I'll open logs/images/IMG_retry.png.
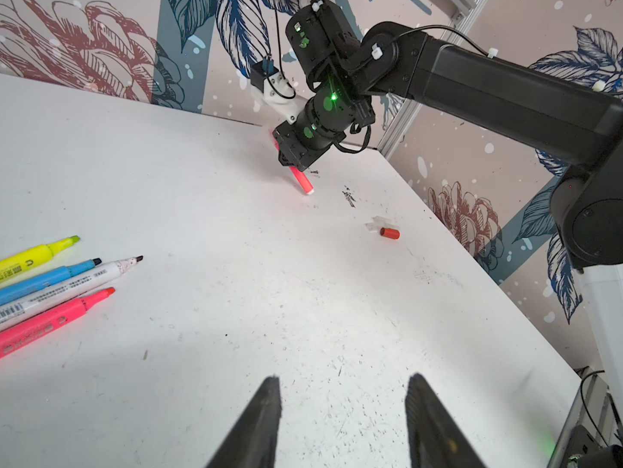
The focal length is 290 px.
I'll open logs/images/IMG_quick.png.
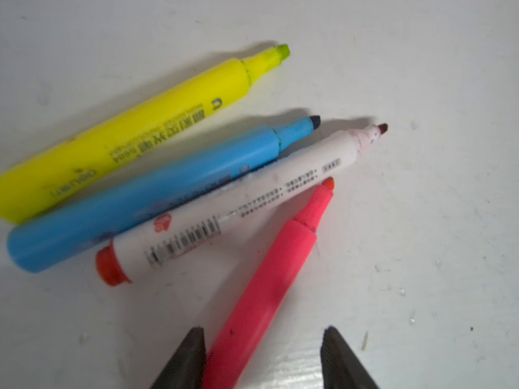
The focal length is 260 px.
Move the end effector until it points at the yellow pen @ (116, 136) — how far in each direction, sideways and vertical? In the plane perpendicular to the gripper's axis, the tool must move to align with the yellow pen @ (116, 136) by 4.8 centimeters left and 6.3 centimeters up.
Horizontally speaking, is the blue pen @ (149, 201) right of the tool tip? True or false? false
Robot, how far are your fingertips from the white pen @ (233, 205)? Right now, the white pen @ (233, 205) is 4.7 centimeters from the gripper tips.
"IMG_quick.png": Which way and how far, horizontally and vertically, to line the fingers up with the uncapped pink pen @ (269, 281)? The sideways and vertical offset from the gripper's axis to the uncapped pink pen @ (269, 281) is 0.4 centimeters right and 1.1 centimeters up.
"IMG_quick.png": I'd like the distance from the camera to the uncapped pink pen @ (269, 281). The depth of the uncapped pink pen @ (269, 281) is 10.3 centimeters.
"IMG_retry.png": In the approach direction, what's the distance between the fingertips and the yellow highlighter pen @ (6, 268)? Ignoring sideways offset, the yellow highlighter pen @ (6, 268) is ahead of the fingertips along the tool axis by 13.4 centimeters.
